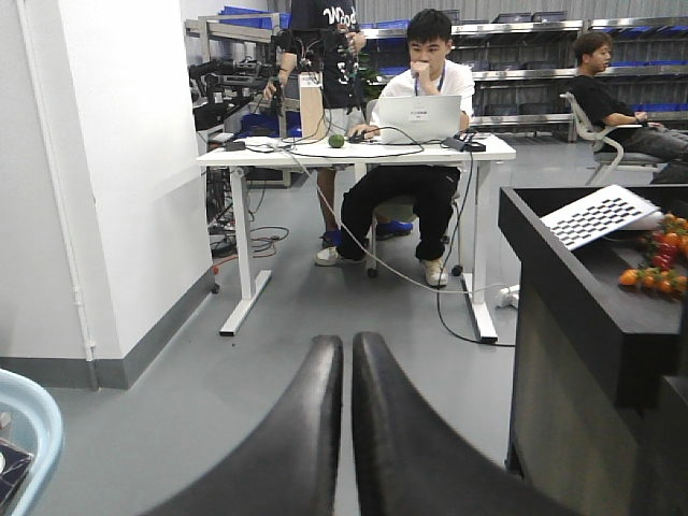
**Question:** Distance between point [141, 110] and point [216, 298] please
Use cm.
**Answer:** 99.4

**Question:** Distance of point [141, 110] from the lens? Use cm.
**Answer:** 195.8

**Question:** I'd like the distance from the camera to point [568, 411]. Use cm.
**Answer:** 95.8

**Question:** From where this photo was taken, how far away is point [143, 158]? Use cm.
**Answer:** 197.5

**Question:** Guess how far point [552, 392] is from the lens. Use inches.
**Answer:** 41.4

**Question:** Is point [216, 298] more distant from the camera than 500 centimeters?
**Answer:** no

